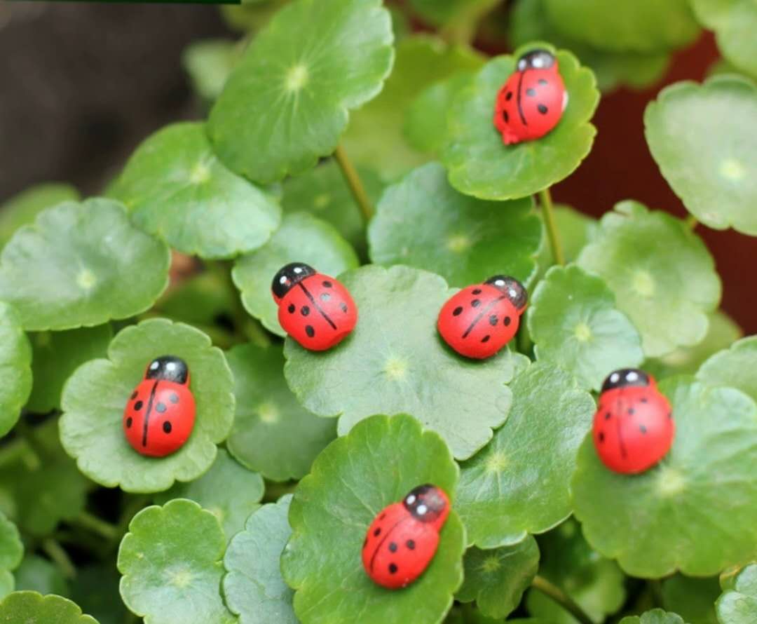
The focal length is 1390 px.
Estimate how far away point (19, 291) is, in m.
0.19
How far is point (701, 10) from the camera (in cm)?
21.3
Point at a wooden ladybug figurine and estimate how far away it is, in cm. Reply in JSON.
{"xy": [405, 537], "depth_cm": 14.5}
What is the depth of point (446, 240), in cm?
19.1
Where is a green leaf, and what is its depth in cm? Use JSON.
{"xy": [404, 363], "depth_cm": 16.5}
